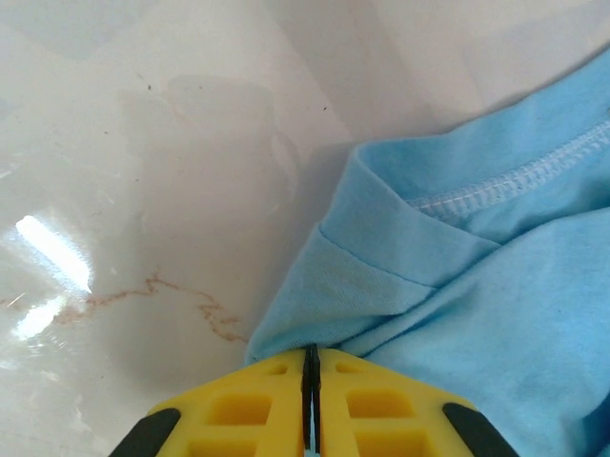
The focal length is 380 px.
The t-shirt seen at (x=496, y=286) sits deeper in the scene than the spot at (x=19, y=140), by 0.03 m.
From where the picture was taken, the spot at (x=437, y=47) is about 0.08 m away.
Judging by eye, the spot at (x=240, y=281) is 0.09 m from the camera.
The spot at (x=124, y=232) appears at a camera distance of 0.08 m.
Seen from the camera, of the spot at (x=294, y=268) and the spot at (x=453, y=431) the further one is the spot at (x=294, y=268).
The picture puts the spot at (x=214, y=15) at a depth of 0.07 m.
